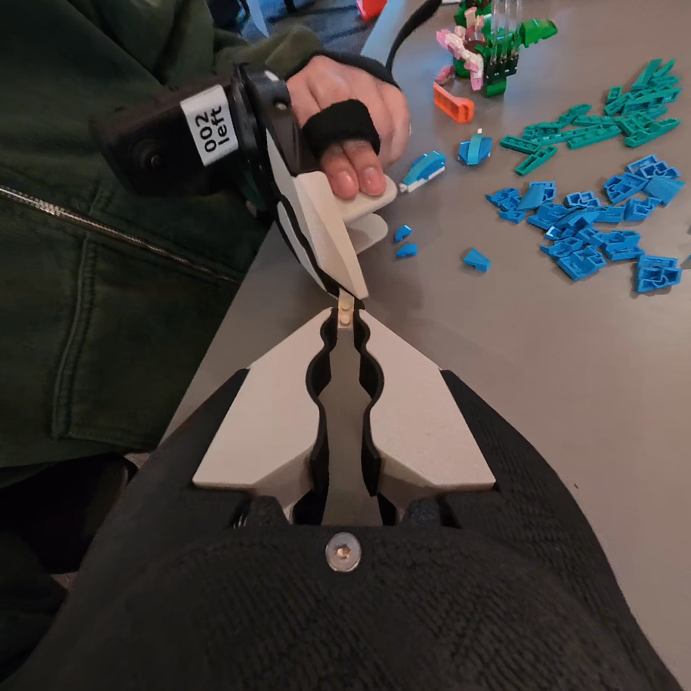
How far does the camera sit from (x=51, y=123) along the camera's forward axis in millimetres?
180

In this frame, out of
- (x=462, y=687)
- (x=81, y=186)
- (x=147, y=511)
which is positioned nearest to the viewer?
(x=462, y=687)

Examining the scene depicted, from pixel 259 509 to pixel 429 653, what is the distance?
3.5 cm

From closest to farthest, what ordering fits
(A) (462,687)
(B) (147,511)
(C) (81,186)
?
1. (A) (462,687)
2. (B) (147,511)
3. (C) (81,186)

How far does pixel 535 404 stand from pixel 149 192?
259mm

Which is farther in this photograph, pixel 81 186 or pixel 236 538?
pixel 81 186

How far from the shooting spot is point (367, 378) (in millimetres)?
107

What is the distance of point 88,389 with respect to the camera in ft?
0.661

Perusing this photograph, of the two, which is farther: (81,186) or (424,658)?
(81,186)

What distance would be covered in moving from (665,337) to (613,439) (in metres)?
0.062

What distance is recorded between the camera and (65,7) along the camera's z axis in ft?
0.619

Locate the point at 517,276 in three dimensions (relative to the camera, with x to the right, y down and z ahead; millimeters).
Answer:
(111, -45, 195)

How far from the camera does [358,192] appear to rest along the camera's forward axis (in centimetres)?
16.2

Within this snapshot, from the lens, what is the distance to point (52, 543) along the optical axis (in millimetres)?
200

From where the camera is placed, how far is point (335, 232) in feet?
0.470

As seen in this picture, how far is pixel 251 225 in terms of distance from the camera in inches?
13.03

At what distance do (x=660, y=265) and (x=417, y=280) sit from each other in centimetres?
13.2

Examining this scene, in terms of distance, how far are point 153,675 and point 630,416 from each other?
18.8 cm

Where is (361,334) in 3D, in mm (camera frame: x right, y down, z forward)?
(6, -5, 120)

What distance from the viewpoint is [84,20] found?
199 millimetres

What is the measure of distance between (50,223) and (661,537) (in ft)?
1.107

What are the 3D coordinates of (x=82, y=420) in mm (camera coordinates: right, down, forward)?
(-167, 47, 198)
